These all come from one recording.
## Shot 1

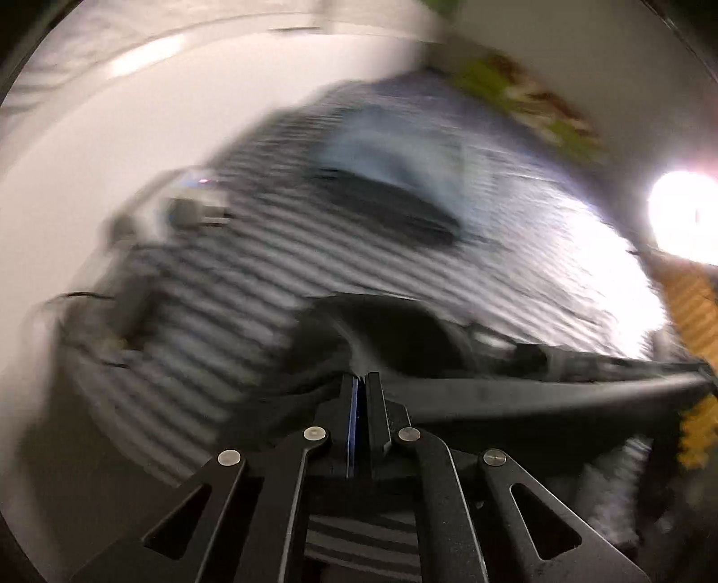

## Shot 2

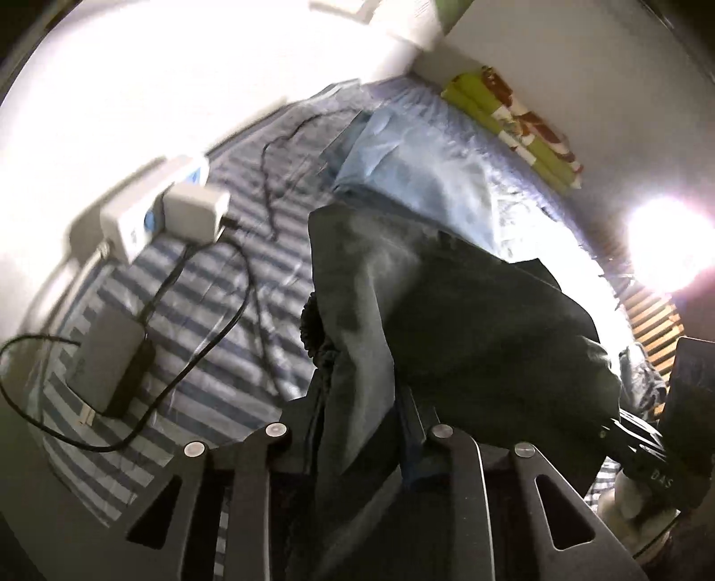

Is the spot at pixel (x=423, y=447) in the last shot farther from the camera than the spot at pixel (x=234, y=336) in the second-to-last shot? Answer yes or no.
no
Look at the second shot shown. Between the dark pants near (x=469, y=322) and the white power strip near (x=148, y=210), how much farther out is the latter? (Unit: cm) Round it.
3 centimeters
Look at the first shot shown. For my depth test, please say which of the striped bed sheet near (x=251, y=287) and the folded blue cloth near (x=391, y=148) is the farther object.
the folded blue cloth
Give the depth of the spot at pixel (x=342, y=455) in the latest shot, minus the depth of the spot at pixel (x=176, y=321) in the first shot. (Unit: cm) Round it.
-16 centimeters
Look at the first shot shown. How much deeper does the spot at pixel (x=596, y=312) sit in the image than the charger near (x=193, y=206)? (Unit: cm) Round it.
13 centimeters
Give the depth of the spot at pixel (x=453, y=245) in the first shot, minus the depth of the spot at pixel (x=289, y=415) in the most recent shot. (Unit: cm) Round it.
28 centimeters
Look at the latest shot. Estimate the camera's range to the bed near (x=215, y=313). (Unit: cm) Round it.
20 centimeters
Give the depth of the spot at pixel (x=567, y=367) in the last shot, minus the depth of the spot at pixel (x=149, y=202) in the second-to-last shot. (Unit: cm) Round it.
-9 centimeters
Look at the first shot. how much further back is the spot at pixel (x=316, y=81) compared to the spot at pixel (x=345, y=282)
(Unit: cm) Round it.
19 centimeters
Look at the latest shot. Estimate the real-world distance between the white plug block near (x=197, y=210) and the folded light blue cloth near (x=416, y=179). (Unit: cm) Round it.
26 centimeters
